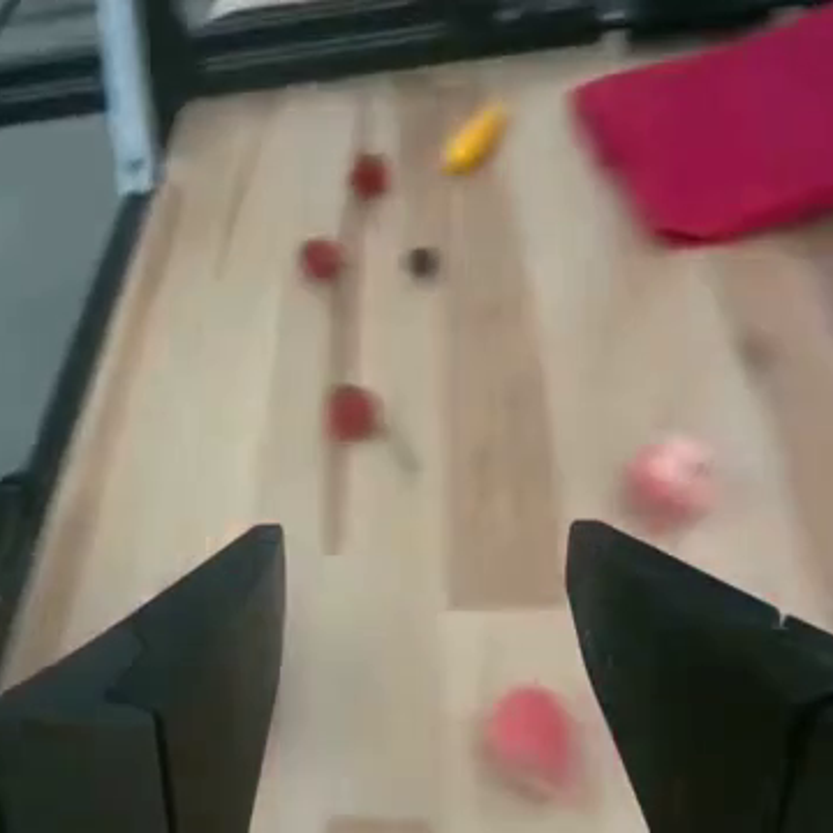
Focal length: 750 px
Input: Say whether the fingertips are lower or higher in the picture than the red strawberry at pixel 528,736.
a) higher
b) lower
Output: a
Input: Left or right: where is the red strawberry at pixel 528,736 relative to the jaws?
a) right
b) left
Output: a
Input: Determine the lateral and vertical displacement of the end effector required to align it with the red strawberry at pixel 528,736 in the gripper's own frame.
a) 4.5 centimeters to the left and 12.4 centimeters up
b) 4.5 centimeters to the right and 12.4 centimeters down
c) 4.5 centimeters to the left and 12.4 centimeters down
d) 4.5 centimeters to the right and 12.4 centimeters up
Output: b
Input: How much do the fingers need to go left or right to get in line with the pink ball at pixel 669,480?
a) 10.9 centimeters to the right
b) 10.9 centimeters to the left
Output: a
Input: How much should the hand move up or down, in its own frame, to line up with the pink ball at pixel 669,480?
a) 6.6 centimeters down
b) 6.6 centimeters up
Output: a
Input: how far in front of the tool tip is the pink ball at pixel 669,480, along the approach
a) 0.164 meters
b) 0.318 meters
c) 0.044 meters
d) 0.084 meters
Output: a
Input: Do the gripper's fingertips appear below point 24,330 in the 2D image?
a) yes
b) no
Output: a
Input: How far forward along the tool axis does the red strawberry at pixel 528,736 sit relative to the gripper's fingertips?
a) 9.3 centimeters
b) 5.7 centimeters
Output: a
